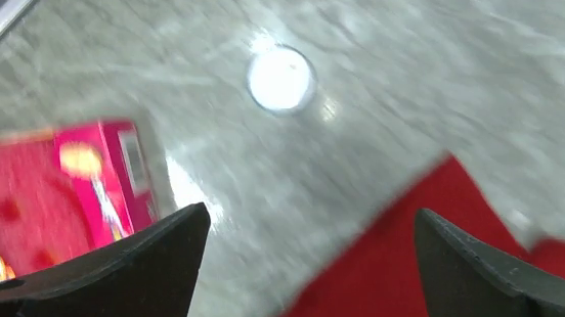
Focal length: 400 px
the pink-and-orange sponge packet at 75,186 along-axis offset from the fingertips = 51 millimetres.
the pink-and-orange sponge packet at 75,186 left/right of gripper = Left.
